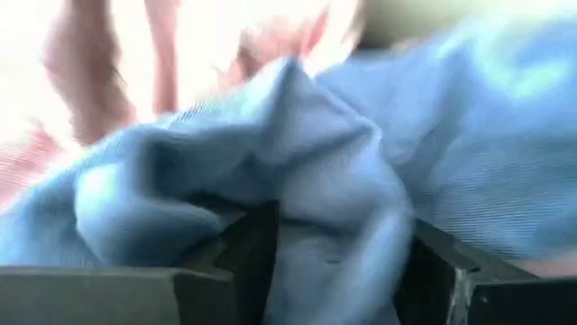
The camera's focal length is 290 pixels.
the spot at pixel 381,283 depth value: 0.075 m
spatial distance the light blue garment @ 315,181 to the spot at pixel 274,187: 0.014 m
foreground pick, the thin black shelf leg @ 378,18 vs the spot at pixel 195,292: not in frame
